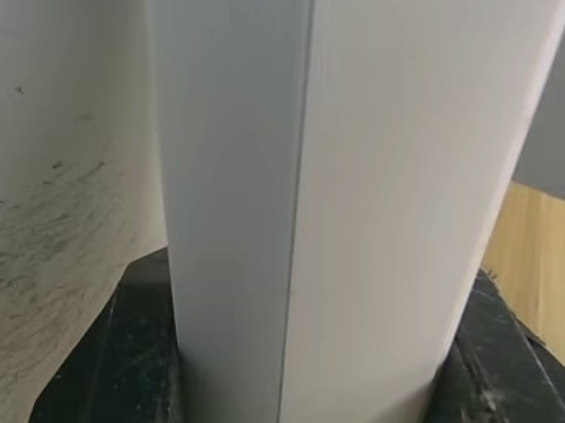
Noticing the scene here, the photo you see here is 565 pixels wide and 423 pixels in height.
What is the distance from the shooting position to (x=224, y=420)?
7.1 cm

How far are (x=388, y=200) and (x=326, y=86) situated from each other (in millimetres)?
12

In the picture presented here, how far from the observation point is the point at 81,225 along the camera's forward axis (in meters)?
0.099

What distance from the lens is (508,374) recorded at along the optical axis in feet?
0.214

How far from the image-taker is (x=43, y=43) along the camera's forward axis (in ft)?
0.241

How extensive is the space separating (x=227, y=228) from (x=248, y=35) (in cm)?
1.7

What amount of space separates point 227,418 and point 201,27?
42 mm

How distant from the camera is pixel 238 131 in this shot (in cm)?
5.3

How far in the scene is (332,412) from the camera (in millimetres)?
68

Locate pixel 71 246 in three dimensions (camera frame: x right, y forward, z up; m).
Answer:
(-0.033, 0.100, -0.005)

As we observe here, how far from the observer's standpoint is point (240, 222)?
5.6 centimetres

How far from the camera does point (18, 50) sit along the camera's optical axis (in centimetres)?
7.1

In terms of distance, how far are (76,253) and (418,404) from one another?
5.9 cm

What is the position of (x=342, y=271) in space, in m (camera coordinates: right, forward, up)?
(0.005, 0.058, -0.005)

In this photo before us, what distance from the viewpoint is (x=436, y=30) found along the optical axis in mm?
50

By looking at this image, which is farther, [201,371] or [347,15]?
[201,371]

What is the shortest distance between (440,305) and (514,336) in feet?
0.042

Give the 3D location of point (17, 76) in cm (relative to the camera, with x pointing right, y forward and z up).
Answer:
(-3.1, 7.3, 1.6)

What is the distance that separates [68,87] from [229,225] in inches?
1.44
